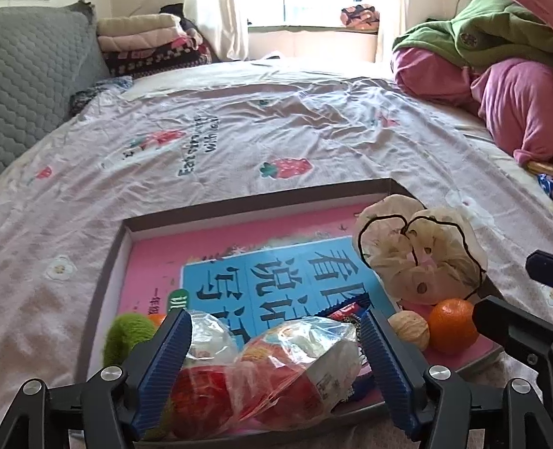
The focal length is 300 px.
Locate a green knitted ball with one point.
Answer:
[127, 333]

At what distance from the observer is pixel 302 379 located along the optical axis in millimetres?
109

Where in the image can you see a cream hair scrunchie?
[419,256]

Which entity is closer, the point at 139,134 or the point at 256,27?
the point at 139,134

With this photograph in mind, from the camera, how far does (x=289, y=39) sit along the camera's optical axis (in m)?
2.42

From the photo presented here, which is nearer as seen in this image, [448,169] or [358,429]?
[358,429]

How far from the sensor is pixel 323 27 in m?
2.38

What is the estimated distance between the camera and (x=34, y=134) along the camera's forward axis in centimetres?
72.3

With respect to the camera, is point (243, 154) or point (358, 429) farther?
point (243, 154)

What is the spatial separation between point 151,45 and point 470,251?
186.1 cm

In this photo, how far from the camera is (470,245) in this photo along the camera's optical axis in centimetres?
19.1

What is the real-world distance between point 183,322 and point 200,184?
0.30 meters

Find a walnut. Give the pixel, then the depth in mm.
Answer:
(410, 327), 166 mm

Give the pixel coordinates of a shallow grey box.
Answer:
(105, 280)

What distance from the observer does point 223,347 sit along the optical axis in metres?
0.15

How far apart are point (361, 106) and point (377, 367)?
0.66m

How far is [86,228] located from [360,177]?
14.23 inches

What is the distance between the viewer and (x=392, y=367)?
0.264 feet

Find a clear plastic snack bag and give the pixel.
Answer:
[264,372]

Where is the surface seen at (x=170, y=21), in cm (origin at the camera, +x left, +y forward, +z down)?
(63.4, 140.5, -122.4)

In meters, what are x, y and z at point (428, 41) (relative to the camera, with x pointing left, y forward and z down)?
(-0.486, 0.737, -0.595)

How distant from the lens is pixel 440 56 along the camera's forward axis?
711mm
